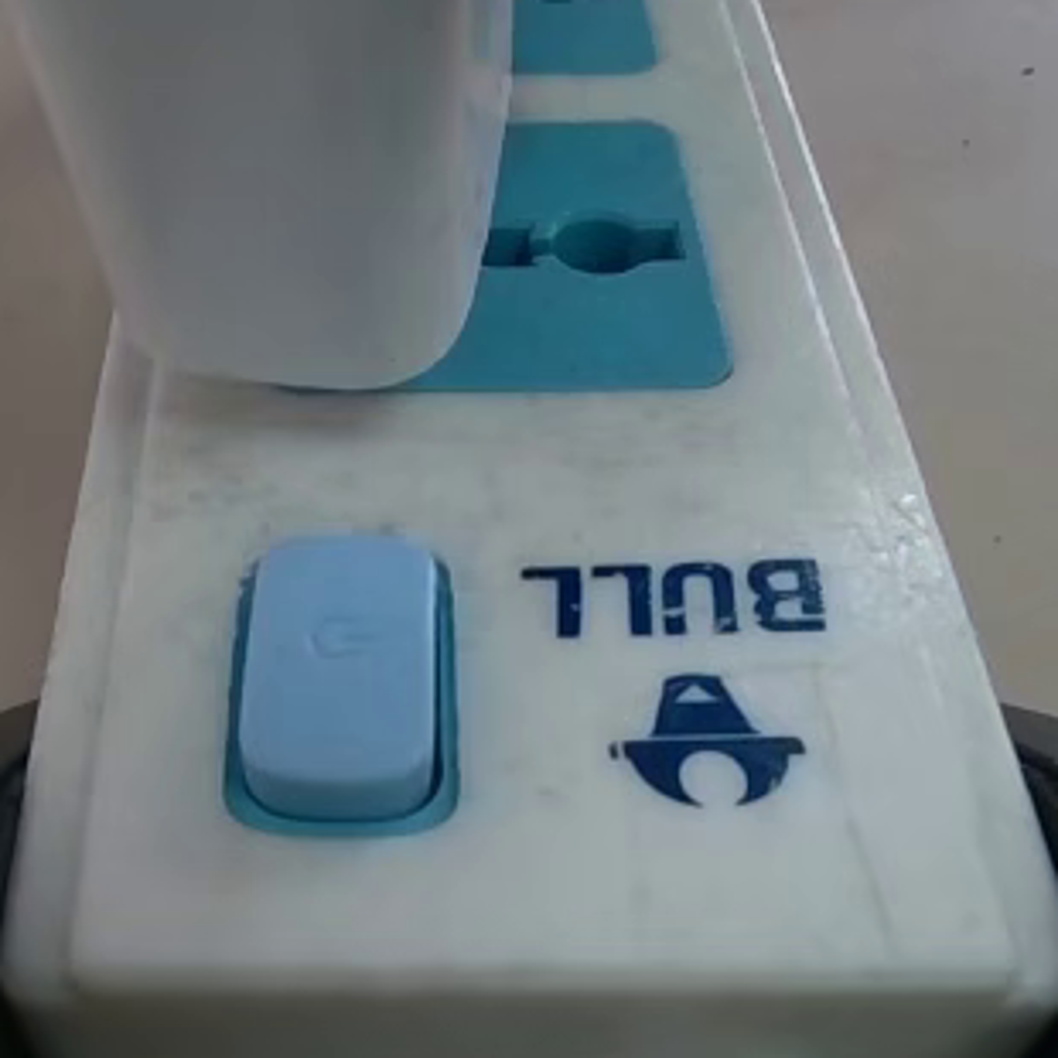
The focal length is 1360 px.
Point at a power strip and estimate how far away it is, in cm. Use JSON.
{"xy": [728, 895], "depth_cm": 7.1}
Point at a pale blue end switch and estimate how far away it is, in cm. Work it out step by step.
Location: (339, 684)
Edges: (240, 679), (438, 679)
Size in the image = 438 - 240 = 198 px
True size ~ 1.1 cm
Distance = focal length * true size / size in the image = 1360 * 1.1 / 198 = 7.6 cm
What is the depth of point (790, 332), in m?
0.10
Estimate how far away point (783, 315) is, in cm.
9.8
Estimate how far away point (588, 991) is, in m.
0.07
